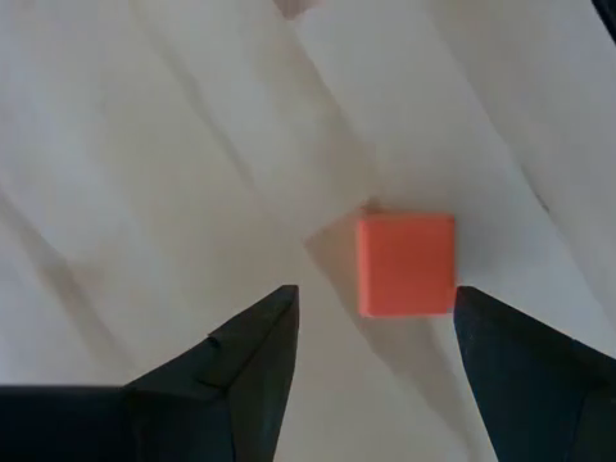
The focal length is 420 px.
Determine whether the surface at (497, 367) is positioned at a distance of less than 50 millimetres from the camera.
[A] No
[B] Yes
[A] No
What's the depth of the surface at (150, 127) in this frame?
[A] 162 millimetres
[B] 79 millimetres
[A] 162 millimetres
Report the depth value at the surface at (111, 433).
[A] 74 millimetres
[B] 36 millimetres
[B] 36 millimetres
